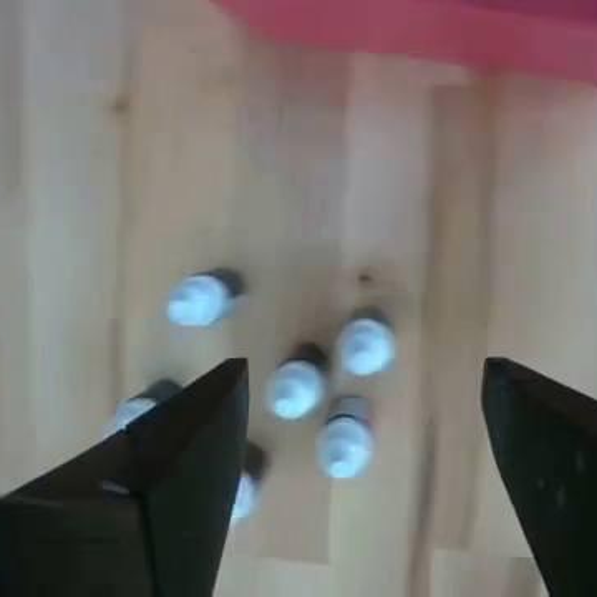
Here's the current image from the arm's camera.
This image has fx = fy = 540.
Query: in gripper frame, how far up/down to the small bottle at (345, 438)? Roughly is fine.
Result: Down by 5 cm
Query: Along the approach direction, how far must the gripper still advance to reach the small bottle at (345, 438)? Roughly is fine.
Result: Approximately 6 cm
